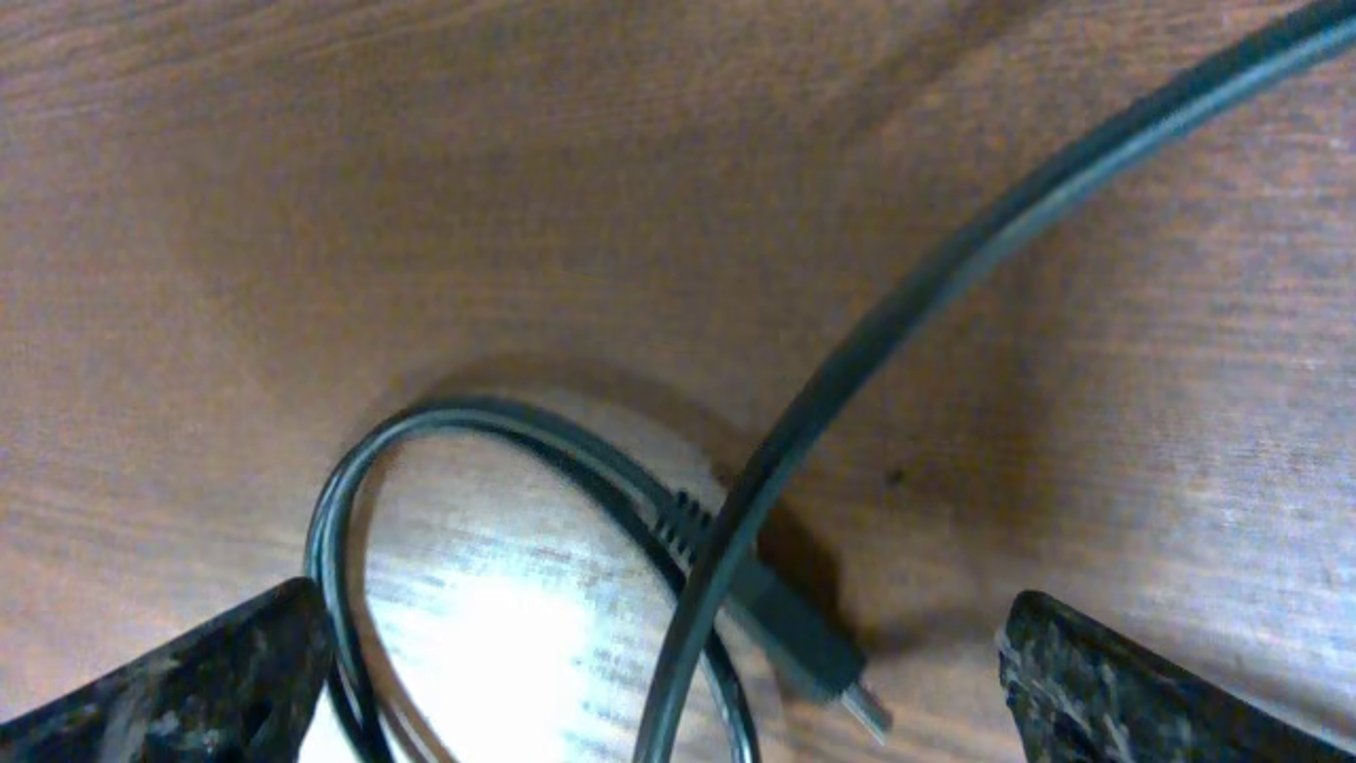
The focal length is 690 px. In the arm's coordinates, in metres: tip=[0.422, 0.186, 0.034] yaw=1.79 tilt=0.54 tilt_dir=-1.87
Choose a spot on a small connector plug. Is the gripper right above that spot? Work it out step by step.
Small connector plug: at (801, 632)
Spot straight below the gripper: (763, 539)
Error right in the image ≈ 0.008 m
Error up in the image ≈ -0.015 m
Image right, in the arm's axes = (cos(yaw), sin(yaw)) = (cos(1.79), sin(1.79)) = (-0.217, 0.976)
Image up, in the arm's axes = (-sin(yaw), cos(yaw)) = (-0.976, -0.217)
Move = error right · image right + error up · image up = 0.008 · (-0.217, 0.976) + (-0.015) · (-0.976, -0.217) = (0.013, 0.011) m
New position = tip + move = (0.422, 0.186) + (0.013, 0.011) = (0.435, 0.197) m
Distance to move = √(0.013² + 0.011²) = 0.017 m
Lined up (within 0.02 m)? 0.017 < 0.02, so yes
